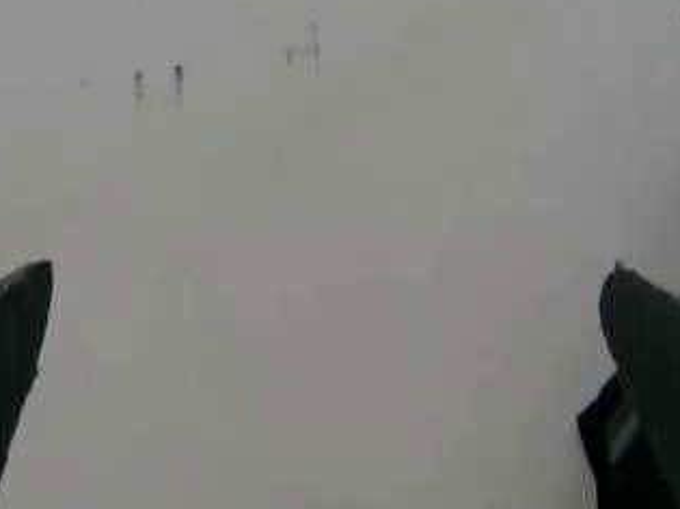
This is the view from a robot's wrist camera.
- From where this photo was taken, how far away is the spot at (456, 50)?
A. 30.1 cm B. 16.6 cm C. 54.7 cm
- C. 54.7 cm
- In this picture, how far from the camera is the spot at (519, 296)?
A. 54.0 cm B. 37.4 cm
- A. 54.0 cm
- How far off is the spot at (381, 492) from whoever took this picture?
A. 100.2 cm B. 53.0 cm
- B. 53.0 cm
